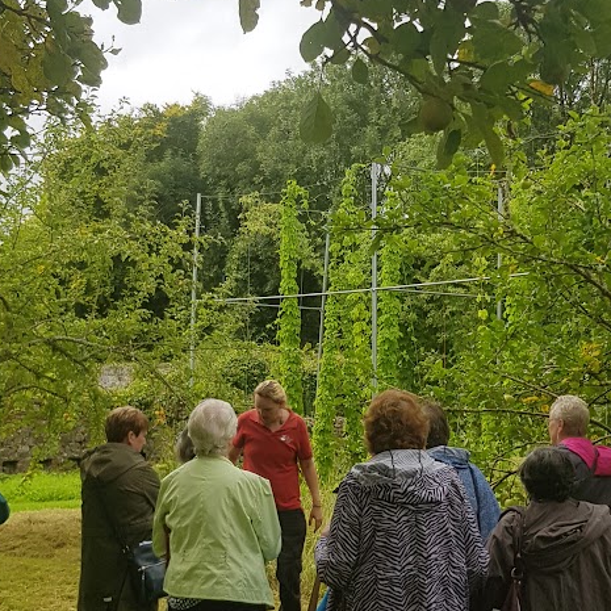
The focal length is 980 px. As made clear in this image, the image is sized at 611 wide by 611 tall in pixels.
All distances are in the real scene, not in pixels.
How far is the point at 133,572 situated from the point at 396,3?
3485 millimetres

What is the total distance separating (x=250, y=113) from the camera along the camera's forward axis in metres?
35.3

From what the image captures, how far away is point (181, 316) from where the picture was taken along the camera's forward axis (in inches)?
516

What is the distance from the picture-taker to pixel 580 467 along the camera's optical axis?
4597 millimetres

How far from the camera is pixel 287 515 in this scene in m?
6.87

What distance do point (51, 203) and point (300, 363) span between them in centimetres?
710

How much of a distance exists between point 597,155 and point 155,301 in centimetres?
2332

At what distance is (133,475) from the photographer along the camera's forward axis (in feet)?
16.8

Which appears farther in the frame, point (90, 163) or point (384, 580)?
point (90, 163)

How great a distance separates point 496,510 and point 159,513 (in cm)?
156

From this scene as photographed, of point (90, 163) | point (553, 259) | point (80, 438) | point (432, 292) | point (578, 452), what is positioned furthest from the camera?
point (80, 438)

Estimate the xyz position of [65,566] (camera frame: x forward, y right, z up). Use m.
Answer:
(11.19, -2.73, -2.98)

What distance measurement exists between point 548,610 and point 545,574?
0.44 ft

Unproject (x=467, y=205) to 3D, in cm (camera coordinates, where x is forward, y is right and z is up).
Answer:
(580, 96, 59)

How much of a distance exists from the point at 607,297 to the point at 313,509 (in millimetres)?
2485

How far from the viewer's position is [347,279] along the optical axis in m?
18.3

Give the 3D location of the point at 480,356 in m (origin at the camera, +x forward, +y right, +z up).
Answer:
(6.47, 1.16, -0.34)

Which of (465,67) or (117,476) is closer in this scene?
(465,67)

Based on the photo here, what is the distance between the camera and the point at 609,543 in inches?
148

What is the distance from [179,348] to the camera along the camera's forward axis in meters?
12.3

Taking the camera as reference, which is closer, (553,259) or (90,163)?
(553,259)

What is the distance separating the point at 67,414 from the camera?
36.6 ft

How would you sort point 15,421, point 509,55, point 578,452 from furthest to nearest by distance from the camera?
point 15,421
point 578,452
point 509,55
